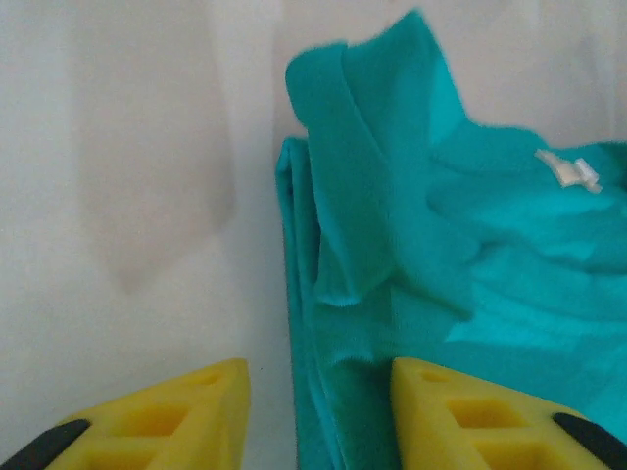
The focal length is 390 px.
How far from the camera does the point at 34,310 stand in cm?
9.0

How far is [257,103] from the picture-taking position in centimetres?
12.8

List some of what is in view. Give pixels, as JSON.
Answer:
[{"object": "t-shirt", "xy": [392, 245]}]

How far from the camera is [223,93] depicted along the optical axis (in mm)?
123

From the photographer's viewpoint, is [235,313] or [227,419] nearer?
[227,419]

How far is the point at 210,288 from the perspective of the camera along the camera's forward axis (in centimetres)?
11.1

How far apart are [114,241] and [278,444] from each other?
74 mm

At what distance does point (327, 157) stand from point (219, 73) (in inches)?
2.17

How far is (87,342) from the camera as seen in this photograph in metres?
0.094

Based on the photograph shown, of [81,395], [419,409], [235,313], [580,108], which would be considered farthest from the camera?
[580,108]

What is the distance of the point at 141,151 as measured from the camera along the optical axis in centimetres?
10.8

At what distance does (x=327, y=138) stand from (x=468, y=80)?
12.6cm

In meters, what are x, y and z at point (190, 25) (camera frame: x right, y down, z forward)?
(-0.039, -0.066, 0.122)

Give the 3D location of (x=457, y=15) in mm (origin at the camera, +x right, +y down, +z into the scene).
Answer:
(71, -110, 191)

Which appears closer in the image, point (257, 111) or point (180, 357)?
point (180, 357)

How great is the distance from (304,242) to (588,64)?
0.255 m

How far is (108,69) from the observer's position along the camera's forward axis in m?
0.108

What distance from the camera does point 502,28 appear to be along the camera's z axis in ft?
0.683
